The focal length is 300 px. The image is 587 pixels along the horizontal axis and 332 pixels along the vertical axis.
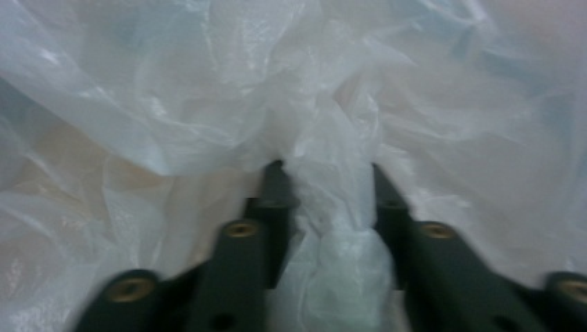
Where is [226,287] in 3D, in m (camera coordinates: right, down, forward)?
(-0.012, 0.023, 0.056)

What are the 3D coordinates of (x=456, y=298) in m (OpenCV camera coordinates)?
(0.029, 0.023, 0.053)

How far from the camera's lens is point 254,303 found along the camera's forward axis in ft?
0.172

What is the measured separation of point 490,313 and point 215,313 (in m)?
0.046

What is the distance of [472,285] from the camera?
2.17 inches

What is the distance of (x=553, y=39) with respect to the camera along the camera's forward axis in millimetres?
158

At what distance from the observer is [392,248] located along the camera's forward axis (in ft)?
0.255

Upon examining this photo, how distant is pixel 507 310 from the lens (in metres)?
0.050

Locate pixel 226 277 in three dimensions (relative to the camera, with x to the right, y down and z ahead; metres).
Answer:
(-0.013, 0.022, 0.058)

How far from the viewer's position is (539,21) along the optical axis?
0.161m

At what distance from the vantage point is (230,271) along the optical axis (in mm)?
60

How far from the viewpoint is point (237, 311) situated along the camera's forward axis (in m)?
0.051

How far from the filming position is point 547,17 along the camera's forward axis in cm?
16.0
